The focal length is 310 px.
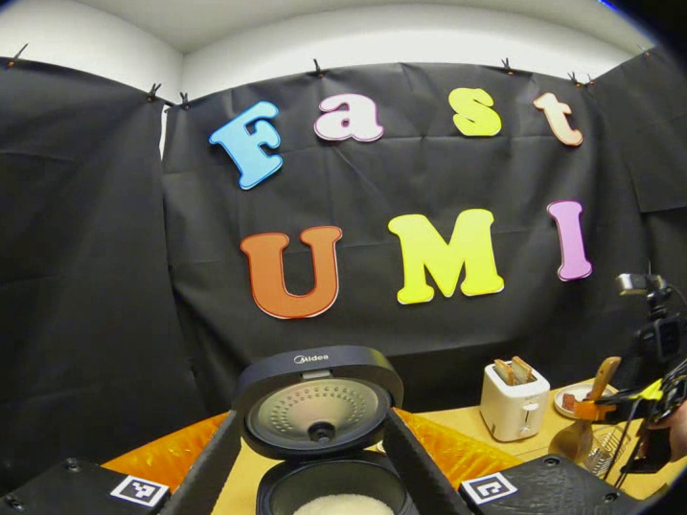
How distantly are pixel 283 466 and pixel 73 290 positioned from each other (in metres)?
0.70

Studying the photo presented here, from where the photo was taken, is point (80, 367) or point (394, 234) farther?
point (394, 234)

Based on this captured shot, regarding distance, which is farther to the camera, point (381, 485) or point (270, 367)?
point (381, 485)

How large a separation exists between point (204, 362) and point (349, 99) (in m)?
1.16

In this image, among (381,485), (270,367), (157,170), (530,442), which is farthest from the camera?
(157,170)

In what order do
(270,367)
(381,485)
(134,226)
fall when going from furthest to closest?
1. (134,226)
2. (381,485)
3. (270,367)

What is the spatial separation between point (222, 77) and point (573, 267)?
67.07 inches

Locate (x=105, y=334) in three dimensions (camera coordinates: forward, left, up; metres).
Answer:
(0.629, 0.652, -0.226)

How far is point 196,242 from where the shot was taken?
0.93 m

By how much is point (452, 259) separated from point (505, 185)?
349 millimetres

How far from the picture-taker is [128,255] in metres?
0.76

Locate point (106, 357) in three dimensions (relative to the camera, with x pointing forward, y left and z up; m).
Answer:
(0.613, 0.649, -0.299)

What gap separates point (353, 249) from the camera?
0.93 meters

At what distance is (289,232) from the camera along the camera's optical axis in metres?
0.94

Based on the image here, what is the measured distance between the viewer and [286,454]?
14.25 inches

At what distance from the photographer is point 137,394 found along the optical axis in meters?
0.67

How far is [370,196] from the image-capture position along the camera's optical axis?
93.2cm

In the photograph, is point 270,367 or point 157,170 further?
point 157,170

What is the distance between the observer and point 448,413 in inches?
27.53

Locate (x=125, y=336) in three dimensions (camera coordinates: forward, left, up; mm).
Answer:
(690, 624, -246)

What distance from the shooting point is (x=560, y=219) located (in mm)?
825

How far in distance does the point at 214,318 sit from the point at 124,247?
392 mm

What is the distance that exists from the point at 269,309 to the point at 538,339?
0.88 metres
